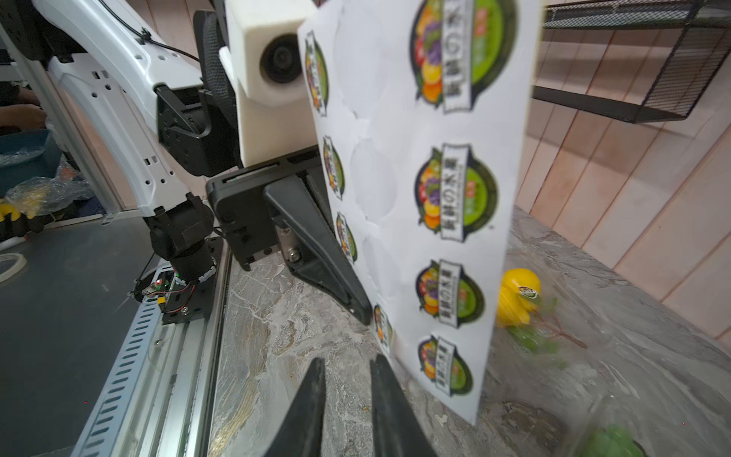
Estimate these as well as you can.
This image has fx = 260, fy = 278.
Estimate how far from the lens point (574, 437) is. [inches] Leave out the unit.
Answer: 11.3
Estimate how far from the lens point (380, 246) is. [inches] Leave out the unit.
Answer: 3.4
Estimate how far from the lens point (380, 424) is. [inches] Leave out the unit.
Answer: 2.7
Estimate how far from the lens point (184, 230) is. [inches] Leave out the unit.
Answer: 15.7
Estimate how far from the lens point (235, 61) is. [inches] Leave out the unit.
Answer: 4.1
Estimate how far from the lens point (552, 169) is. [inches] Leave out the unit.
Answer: 23.9
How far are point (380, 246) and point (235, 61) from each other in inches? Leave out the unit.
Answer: 3.6
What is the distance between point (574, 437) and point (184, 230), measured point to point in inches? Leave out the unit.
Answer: 22.3
